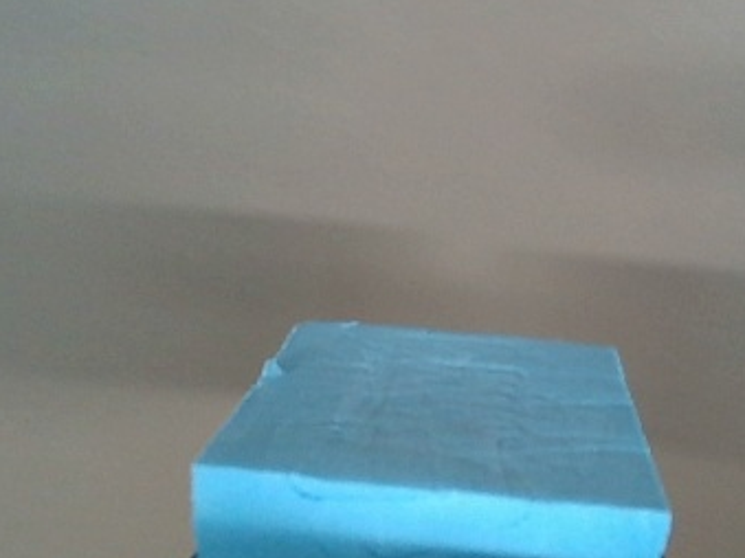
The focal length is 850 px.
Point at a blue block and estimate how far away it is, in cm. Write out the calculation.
Location: (431, 510)
Edges: (196, 538), (666, 538)
Size in pixels = 666 - 196 = 470 px
Physical size ≈ 6.4 cm
Distance from the camera = focal length * physical size / size in pixels = 850 * 6.4 / 470 = 11.6 cm
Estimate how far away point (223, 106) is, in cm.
24.9
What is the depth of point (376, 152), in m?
0.251
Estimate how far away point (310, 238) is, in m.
0.259
